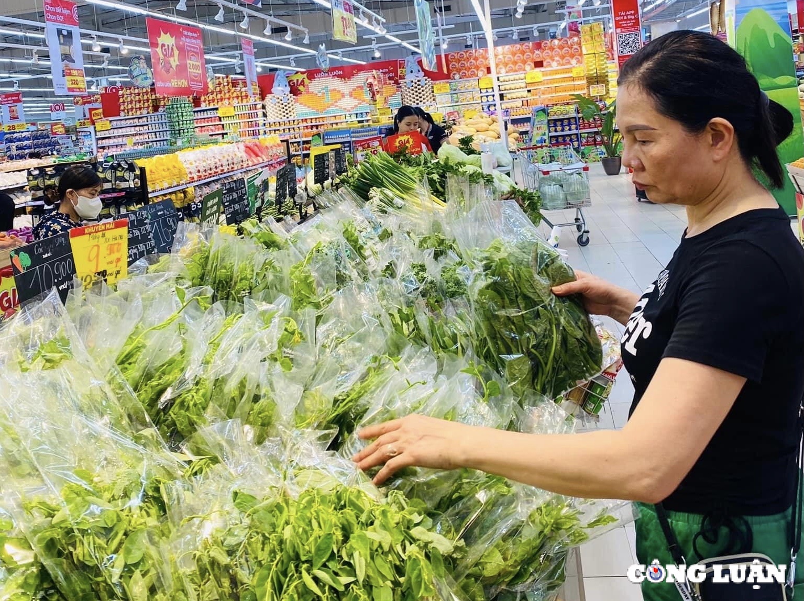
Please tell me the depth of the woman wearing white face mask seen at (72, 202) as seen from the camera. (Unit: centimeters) 458.6 centimeters.
